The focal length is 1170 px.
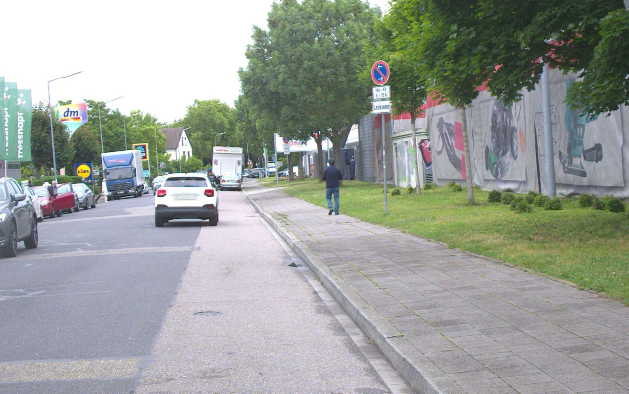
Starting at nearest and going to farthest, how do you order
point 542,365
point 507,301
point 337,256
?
point 542,365, point 507,301, point 337,256

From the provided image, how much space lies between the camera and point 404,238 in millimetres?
20911

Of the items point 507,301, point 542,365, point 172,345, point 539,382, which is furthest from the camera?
point 507,301

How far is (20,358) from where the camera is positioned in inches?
377

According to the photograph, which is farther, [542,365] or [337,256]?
[337,256]

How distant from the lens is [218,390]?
809cm

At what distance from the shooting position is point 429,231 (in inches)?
850

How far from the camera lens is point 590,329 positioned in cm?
919

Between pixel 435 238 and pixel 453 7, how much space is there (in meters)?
4.19

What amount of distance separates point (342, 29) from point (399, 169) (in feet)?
26.6

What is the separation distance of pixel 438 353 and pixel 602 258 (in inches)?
224

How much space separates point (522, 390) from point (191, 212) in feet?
84.6

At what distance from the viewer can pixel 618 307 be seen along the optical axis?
33.4 ft

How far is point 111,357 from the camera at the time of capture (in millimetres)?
9682

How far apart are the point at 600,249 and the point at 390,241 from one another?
19.9ft

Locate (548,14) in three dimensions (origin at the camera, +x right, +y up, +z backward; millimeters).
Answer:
(3285, 2539, -16386)

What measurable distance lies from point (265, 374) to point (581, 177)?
21245 mm

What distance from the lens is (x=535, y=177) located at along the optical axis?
110 ft

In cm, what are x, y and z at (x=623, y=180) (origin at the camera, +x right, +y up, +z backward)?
(682, 36, -2579)

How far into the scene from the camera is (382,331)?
404 inches

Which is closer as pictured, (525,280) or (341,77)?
(525,280)

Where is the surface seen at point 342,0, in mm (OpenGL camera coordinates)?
(1478, 10113, -60487)

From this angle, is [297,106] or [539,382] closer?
[539,382]
